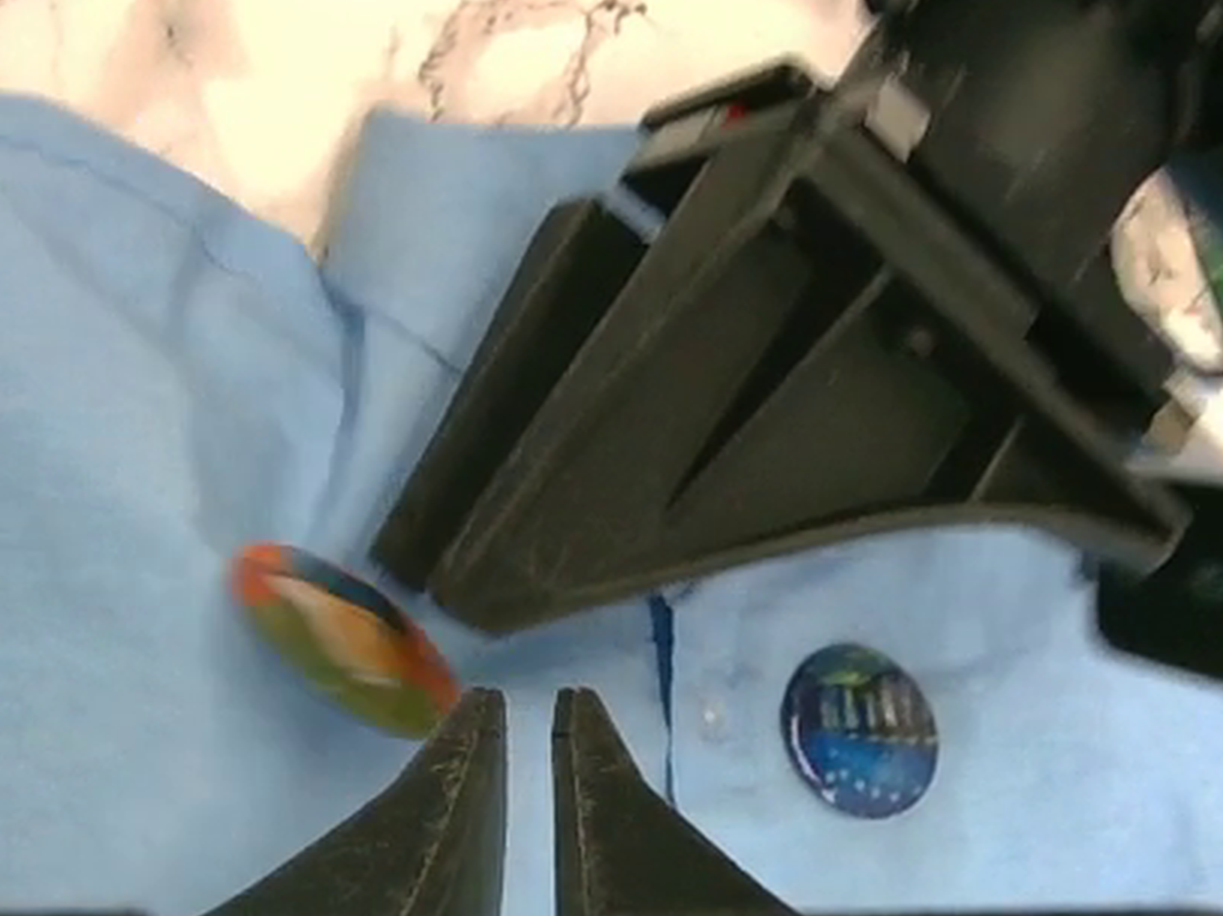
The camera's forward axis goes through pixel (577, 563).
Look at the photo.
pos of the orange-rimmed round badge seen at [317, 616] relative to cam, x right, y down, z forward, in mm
-48, 10, 219
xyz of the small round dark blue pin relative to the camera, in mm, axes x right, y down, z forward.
68, 39, 286
